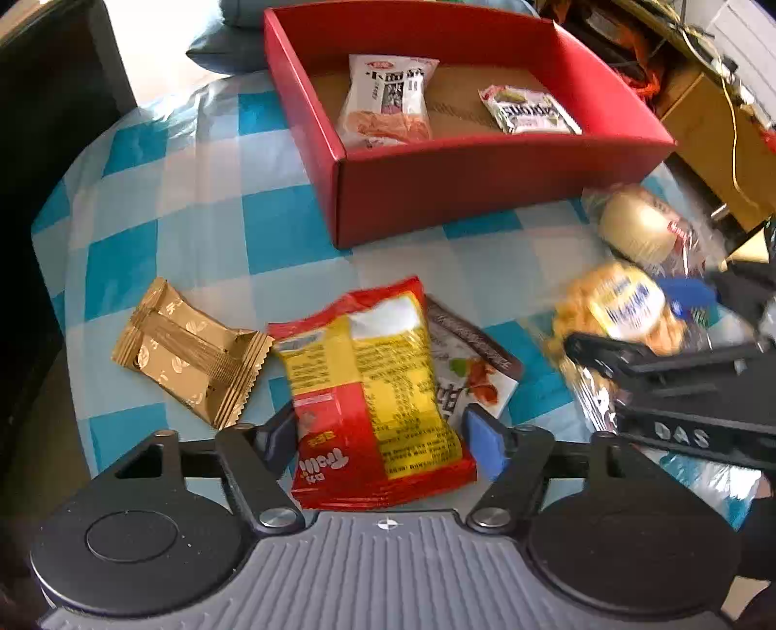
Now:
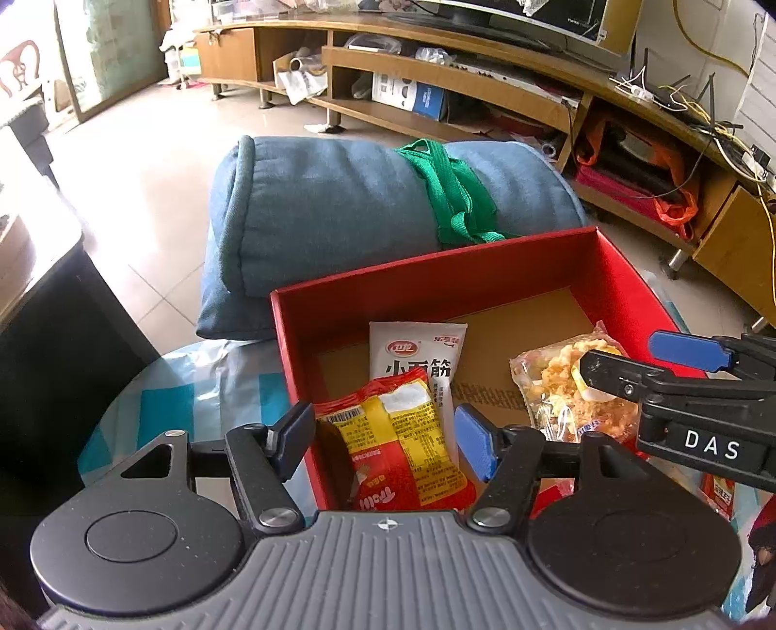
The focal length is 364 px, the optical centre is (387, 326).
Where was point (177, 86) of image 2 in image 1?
out of view
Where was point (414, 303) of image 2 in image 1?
[390, 41]
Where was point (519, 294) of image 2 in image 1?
[483, 61]
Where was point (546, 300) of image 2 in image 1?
[509, 72]
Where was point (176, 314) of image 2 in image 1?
hidden
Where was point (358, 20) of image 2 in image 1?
out of view
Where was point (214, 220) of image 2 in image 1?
out of view
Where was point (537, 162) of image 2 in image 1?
out of view
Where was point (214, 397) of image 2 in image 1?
[192, 114]
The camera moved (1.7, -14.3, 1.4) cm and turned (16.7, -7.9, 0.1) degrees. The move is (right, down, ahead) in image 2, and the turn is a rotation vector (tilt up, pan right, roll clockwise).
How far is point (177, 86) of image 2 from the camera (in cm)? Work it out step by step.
In image 1: out of view, so can't triangulate
Depth by eye ≈ 150.2 cm
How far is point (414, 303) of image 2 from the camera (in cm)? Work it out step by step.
In image 1: (390, 41)
Lens distortion: too large to triangulate
Depth by eye ≈ 27.4 cm
